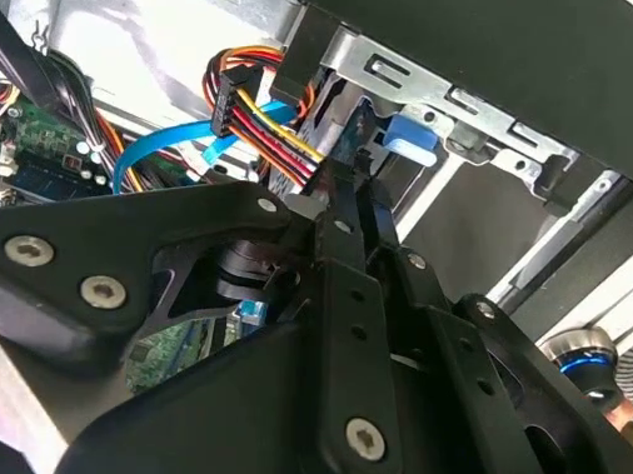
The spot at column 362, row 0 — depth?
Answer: 115 mm.
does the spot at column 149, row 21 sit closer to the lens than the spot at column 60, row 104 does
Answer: No.
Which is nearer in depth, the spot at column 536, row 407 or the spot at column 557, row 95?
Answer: The spot at column 536, row 407.
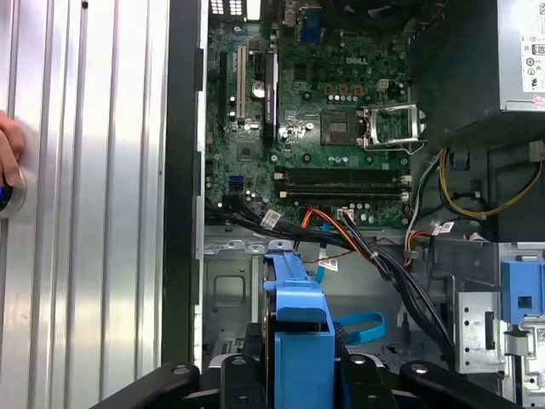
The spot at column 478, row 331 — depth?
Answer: 252 mm.
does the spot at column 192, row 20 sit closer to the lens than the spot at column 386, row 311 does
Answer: Yes.
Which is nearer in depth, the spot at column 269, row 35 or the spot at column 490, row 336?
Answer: The spot at column 490, row 336.
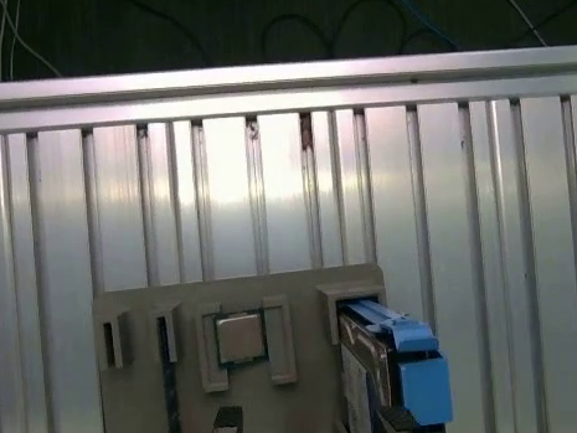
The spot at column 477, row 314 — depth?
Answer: 370 mm.
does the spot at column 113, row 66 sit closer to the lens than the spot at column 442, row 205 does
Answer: No.
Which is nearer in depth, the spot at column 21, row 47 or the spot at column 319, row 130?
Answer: The spot at column 319, row 130.
